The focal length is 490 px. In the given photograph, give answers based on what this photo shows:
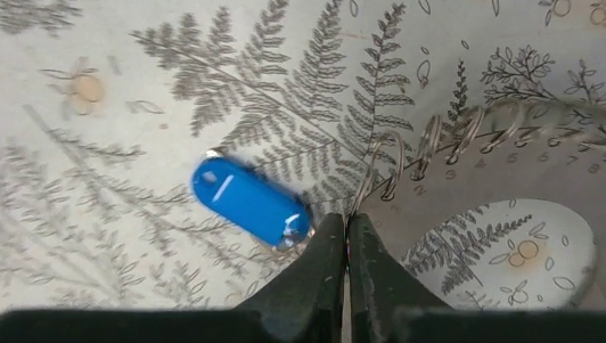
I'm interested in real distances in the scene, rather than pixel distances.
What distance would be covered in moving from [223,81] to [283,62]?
2.2 centimetres

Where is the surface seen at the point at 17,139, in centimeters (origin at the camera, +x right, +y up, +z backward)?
(-10.6, 1.2, -19.4)

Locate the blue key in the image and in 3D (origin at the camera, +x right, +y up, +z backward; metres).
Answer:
(250, 201), at (-0.019, -0.011, -0.187)

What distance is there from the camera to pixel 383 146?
179mm

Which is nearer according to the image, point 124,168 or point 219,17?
point 219,17

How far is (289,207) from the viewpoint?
7.38 inches

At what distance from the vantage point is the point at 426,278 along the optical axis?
203mm

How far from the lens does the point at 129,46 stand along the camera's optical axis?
0.173m

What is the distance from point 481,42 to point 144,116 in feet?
0.399

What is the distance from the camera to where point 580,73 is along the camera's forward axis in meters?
0.159

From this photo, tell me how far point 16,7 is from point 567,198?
0.207 metres

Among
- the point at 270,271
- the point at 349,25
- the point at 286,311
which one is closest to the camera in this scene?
the point at 286,311

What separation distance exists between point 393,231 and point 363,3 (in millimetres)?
86

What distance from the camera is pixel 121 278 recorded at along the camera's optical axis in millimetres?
219

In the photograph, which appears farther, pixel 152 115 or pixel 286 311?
pixel 152 115

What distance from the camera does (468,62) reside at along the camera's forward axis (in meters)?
0.162

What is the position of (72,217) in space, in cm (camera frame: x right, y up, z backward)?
(-9.2, -1.8, -20.7)

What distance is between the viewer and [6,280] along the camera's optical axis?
226mm
